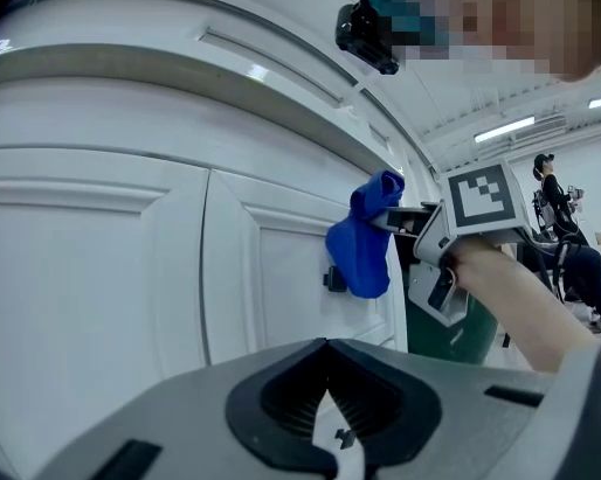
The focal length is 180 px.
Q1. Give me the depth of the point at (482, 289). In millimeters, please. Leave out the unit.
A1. 110

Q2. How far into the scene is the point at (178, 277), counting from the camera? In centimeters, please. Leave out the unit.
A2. 12.5

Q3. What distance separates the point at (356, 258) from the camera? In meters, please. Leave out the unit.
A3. 0.201

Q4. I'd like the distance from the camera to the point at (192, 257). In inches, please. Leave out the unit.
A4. 5.3

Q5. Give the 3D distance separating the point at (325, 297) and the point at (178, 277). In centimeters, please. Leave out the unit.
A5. 15.7

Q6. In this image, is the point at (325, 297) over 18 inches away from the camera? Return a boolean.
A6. False

